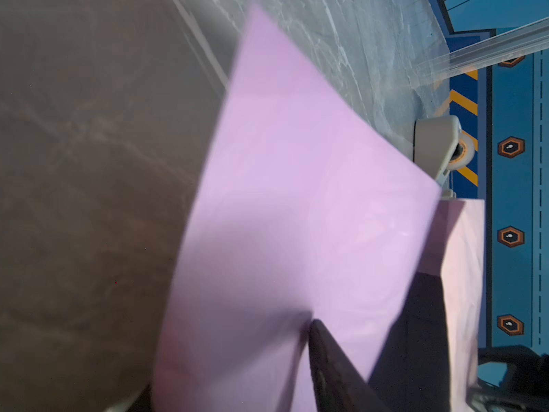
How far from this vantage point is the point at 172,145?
9.4 centimetres

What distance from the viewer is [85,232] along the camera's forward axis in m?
0.07

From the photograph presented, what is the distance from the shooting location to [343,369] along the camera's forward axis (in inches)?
2.74

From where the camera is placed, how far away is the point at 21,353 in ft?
0.21

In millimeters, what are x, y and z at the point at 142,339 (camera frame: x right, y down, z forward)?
(-52, 49, 88)

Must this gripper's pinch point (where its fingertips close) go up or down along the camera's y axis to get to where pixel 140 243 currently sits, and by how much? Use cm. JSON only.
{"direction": "up", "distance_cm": 3.6}

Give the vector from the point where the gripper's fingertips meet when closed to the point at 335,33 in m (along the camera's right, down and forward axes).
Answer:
(0.058, -0.182, 0.098)

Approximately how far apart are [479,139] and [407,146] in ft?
1.42

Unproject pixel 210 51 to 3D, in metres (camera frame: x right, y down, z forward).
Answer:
(-0.031, -0.068, 0.106)

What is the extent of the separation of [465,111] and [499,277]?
396 mm

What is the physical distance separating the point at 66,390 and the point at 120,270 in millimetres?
37

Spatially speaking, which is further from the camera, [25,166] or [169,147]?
[169,147]

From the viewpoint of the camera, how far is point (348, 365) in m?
0.07

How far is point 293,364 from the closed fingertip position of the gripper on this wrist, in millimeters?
23

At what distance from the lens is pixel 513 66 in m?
0.57

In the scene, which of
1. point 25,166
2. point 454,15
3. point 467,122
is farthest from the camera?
point 467,122

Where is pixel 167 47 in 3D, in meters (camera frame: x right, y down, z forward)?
(-0.045, -0.062, 0.092)

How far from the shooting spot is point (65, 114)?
6.9cm

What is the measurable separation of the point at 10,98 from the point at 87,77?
0.02 m

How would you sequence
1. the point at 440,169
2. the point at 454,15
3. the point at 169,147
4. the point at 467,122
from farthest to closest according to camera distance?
the point at 467,122 → the point at 454,15 → the point at 440,169 → the point at 169,147

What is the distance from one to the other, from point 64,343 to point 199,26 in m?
0.13

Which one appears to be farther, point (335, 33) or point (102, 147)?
point (335, 33)

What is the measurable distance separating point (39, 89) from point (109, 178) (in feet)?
0.10

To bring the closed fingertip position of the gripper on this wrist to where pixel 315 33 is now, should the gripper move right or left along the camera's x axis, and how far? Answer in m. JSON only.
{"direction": "right", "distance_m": 0.038}

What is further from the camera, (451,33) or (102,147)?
(451,33)

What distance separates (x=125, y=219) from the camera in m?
0.08

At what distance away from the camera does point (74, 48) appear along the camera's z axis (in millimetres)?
70
